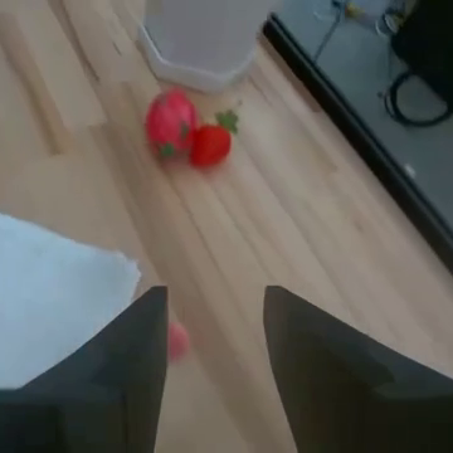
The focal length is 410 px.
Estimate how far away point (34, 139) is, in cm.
36.3
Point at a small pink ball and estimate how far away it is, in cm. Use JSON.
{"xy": [178, 336], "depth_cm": 28.3}
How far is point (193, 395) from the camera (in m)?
0.288
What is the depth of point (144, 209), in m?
0.353
